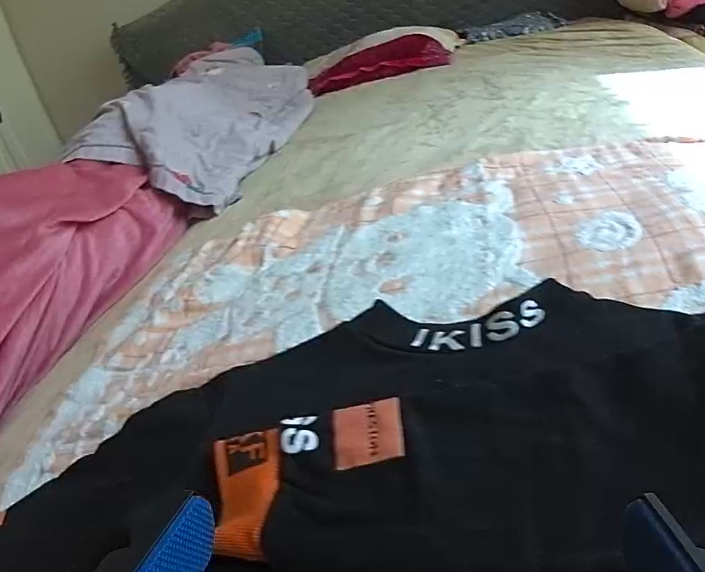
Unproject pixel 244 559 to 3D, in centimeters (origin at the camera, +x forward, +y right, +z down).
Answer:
(25.4, -6.5, 15.1)

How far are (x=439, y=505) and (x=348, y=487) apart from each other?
57 mm

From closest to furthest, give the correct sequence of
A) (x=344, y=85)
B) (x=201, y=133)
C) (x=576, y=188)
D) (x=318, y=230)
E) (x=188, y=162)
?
(x=576, y=188), (x=318, y=230), (x=188, y=162), (x=201, y=133), (x=344, y=85)

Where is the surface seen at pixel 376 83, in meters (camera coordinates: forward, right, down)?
(1.397, 0.055, -0.588)

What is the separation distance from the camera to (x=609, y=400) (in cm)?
25.5

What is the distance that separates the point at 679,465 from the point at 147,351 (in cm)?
51.0

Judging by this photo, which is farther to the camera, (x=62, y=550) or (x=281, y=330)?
(x=281, y=330)

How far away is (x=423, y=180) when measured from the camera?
635 mm

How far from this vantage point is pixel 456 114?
873 millimetres

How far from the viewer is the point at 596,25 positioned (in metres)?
1.351

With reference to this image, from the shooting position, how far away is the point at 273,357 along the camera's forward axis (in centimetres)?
39.2

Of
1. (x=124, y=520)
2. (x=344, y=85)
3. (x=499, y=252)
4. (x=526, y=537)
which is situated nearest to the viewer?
(x=526, y=537)

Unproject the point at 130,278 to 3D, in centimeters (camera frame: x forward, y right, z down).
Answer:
(75.9, -35.3, -2.1)

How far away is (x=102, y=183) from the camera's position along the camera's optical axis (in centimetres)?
79.9

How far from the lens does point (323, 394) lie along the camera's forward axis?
341 millimetres

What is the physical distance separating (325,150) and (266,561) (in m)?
0.820

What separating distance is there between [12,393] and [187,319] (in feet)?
0.986

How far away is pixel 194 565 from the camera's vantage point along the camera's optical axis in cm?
10.0

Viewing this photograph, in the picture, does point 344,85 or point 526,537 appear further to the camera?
point 344,85

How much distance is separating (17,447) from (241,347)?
32.3 cm

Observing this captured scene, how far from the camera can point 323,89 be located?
5.063ft

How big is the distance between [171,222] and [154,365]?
399mm

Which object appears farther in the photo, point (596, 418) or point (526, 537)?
point (596, 418)
